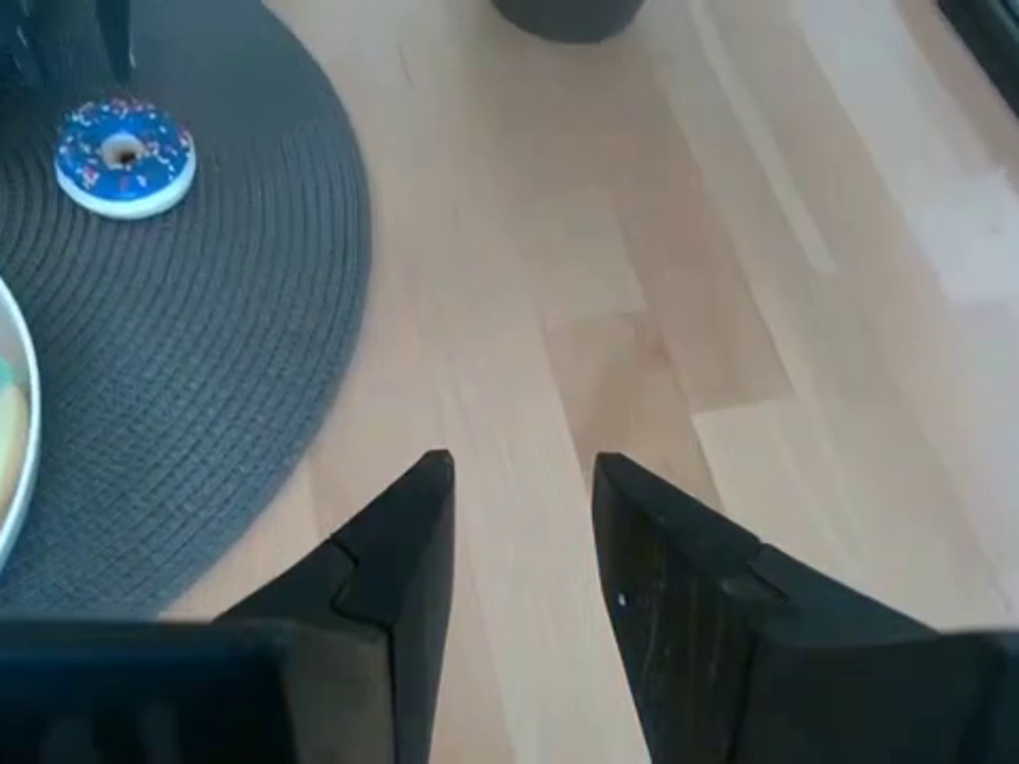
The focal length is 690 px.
- Determine whether the tiny sprinkled donut located at (x=128, y=149) is narrower than 9 cm.
- Yes
- how far away is the tiny sprinkled donut located at (x=128, y=149) from the camera in this shot
- 26.1 cm
